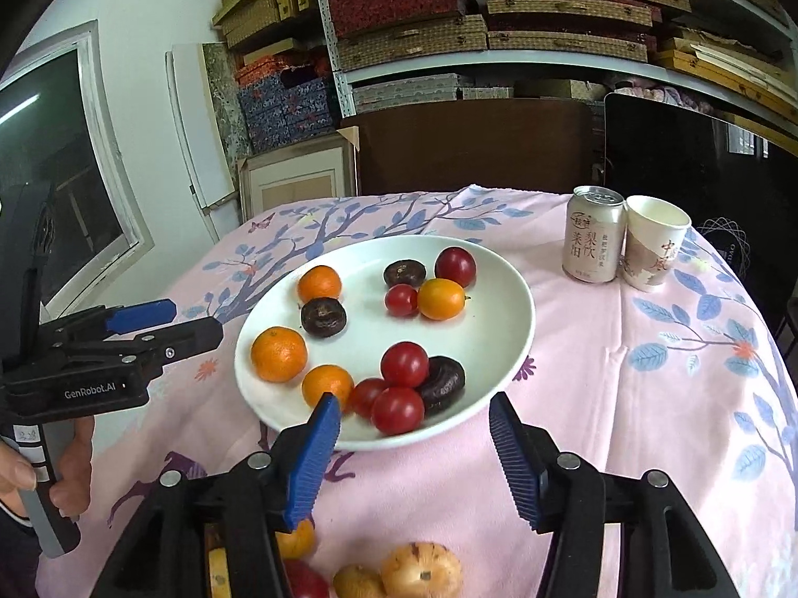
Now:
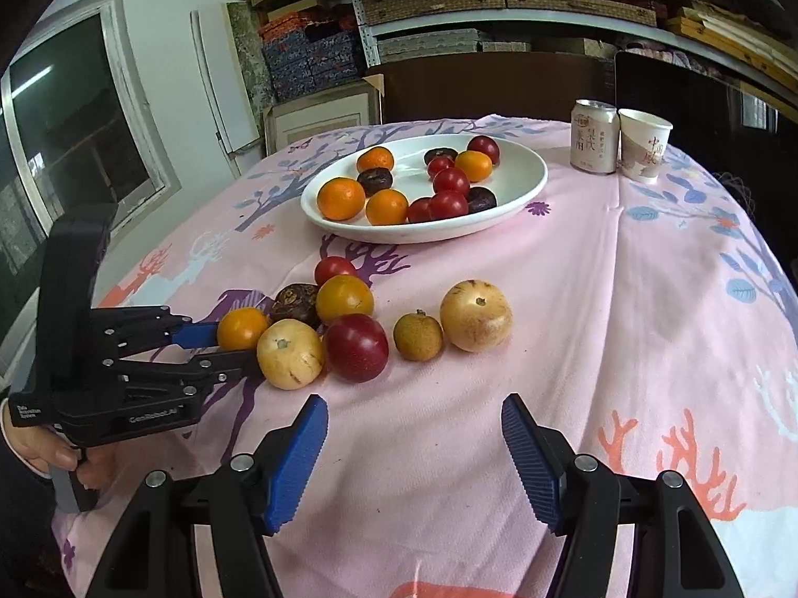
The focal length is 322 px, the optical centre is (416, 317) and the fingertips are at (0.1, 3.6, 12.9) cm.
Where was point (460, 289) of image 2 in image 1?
[401, 563]
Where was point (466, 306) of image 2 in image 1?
[409, 583]
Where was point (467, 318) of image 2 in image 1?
[410, 593]
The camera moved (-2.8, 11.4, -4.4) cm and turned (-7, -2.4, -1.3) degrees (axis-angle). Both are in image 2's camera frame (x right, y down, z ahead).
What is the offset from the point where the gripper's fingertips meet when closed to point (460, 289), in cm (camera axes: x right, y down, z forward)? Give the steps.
In image 1: (401, 563)
Lens distortion: too large to triangulate
Depth by eye ≈ 17.6 cm
Right of the camera = (x − centre x) × depth ÷ focal length = (460 − 416) × 17.6 ÷ 322 = 2.4 cm
Down from the camera = (y − centre y) × depth ÷ focal length = (289 − 317) × 17.6 ÷ 322 = -1.5 cm
Offset = (right, down, depth) − fingertips = (2.4, -1.5, 17.6) − (0.1, 3.6, 12.9) = (2.3, -5.1, 4.7) cm
Between the fingers? no
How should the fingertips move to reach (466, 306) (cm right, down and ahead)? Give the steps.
In image 1: (409, 583)
Lens distortion: too large to triangulate
Depth by eye ≈ 17.0 cm
Right of the camera = (x − centre x) × depth ÷ focal length = (466 − 416) × 17.0 ÷ 322 = 2.6 cm
Down from the camera = (y − centre y) × depth ÷ focal length = (306 − 317) × 17.0 ÷ 322 = -0.6 cm
Offset = (right, down, depth) − fingertips = (2.6, -0.6, 17.0) − (0.1, 3.6, 12.9) = (2.5, -4.2, 4.1) cm
Between the fingers? no
